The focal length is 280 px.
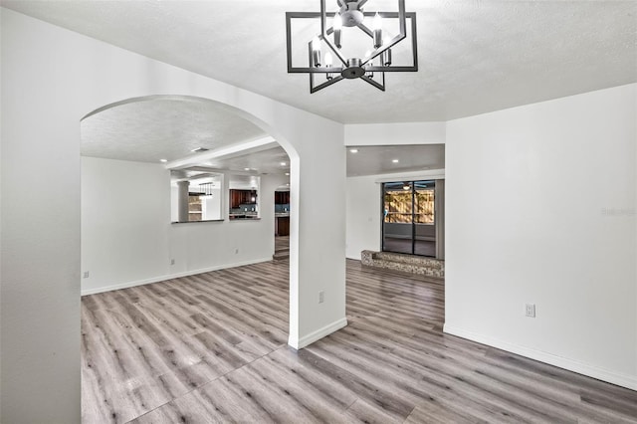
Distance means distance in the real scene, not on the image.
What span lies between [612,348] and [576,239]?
0.93m

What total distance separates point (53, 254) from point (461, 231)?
3457 mm

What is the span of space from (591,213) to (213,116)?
3691 millimetres

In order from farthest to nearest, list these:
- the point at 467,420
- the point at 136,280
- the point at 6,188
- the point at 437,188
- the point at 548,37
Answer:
the point at 437,188 > the point at 136,280 > the point at 467,420 > the point at 548,37 > the point at 6,188

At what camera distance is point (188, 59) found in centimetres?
183

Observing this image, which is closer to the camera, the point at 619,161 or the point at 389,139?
the point at 619,161

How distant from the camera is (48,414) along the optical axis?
1.42m

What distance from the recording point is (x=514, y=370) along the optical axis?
8.12 ft

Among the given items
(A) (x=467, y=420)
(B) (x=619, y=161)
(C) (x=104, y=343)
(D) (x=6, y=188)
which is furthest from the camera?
(C) (x=104, y=343)

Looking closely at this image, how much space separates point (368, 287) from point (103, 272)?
4893 millimetres

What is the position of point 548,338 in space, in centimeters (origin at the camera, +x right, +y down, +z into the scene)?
(217, 119, 259)

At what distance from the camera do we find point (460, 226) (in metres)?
3.13

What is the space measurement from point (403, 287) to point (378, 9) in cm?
465

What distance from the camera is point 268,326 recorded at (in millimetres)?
3426

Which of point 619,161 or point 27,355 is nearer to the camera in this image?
point 27,355

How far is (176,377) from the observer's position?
241 centimetres

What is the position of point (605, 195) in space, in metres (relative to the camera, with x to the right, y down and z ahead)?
(2.44, -0.14, 2.34)

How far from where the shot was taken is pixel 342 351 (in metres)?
2.82

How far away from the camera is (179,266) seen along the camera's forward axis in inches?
237

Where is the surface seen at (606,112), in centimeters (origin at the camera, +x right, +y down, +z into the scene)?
(242, -83, 232)

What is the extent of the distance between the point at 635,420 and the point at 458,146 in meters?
2.57

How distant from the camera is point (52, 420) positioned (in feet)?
4.70

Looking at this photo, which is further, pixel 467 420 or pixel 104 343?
pixel 104 343
